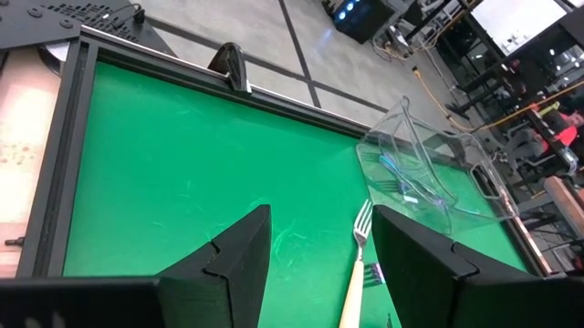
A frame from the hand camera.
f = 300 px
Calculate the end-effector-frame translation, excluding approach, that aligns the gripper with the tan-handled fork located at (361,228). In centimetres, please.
7.4 cm to the right and 14.7 cm down in the gripper frame.

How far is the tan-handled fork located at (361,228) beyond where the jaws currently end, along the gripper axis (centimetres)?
23.2 cm from the fingertips.

